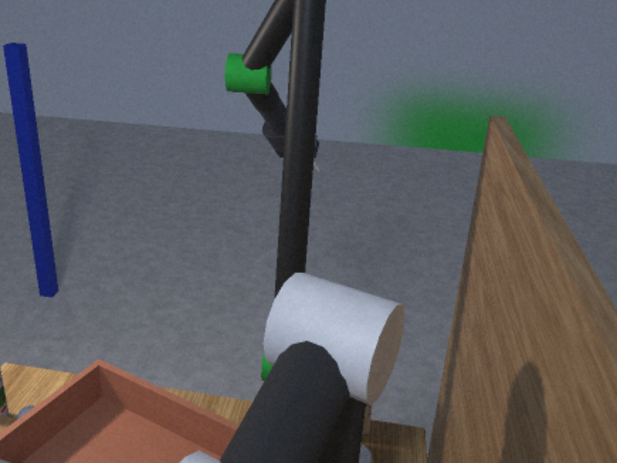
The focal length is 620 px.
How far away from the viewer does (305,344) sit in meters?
0.565

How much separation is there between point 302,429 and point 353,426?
11.2 cm

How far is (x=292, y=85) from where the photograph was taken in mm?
855

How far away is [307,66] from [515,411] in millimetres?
500

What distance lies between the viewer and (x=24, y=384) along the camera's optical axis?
1136 millimetres

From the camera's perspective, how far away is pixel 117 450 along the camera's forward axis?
3.320 ft

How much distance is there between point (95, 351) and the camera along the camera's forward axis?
2657mm

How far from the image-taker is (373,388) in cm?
57.6

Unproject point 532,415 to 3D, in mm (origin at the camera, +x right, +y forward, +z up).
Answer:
(188, 547, -155)

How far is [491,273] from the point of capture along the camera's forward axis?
0.765 metres

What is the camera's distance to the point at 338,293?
587 mm

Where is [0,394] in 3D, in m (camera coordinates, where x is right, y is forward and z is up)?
(-0.512, 1.009, -0.270)

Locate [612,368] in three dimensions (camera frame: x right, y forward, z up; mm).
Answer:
(183, 395, -82)

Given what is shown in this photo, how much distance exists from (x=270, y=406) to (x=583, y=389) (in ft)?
0.792

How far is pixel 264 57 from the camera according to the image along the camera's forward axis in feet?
2.962
